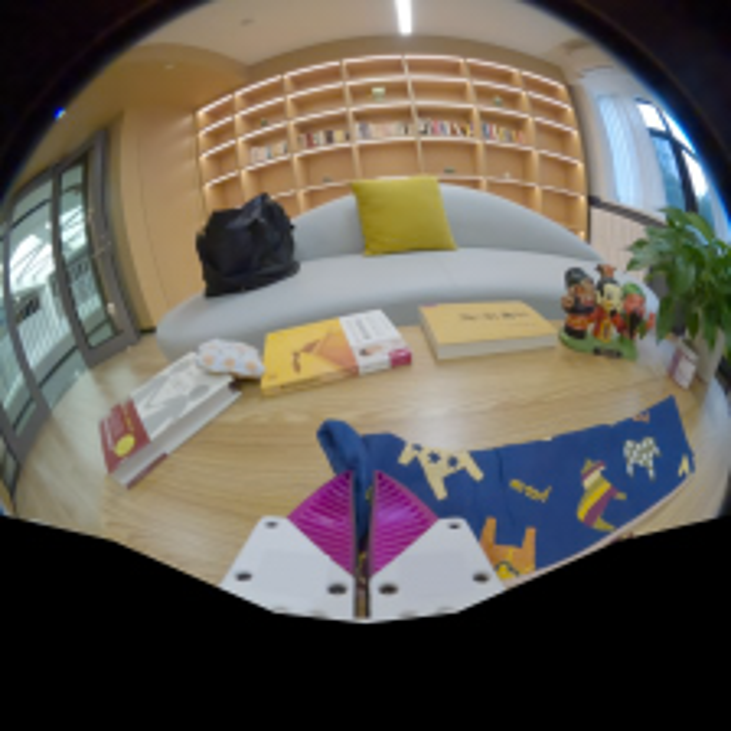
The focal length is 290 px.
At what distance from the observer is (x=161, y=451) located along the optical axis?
26.4 cm

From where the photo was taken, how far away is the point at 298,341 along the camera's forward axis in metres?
0.434

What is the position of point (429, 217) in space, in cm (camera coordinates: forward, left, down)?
(109.7, -27.4, -63.6)

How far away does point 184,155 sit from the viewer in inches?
67.62

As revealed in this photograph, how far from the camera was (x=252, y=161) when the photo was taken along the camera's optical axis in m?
2.160

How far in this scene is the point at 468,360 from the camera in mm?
377

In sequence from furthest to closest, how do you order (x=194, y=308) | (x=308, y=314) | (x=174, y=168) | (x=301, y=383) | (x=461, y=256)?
1. (x=174, y=168)
2. (x=461, y=256)
3. (x=194, y=308)
4. (x=308, y=314)
5. (x=301, y=383)

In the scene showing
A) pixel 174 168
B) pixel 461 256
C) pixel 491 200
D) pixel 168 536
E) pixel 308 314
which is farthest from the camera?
pixel 174 168

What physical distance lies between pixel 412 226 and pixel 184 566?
1268 millimetres

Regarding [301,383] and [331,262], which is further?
[331,262]

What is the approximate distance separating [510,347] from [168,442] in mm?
475

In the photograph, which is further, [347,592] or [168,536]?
[168,536]

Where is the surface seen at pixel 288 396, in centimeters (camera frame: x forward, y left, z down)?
(35.2, 9.7, 4.1)

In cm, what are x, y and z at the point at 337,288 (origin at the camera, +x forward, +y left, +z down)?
(83.3, 8.4, -22.6)

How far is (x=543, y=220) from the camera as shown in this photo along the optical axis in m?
1.108

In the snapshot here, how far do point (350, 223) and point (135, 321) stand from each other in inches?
80.98

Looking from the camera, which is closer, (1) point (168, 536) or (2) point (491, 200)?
(1) point (168, 536)

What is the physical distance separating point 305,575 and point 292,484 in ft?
0.619

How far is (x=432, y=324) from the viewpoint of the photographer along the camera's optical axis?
0.420 meters

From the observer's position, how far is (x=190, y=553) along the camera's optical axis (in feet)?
0.564

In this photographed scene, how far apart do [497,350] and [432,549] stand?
0.355 meters

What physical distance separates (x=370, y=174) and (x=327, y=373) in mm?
2585

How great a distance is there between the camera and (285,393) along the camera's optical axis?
0.358m
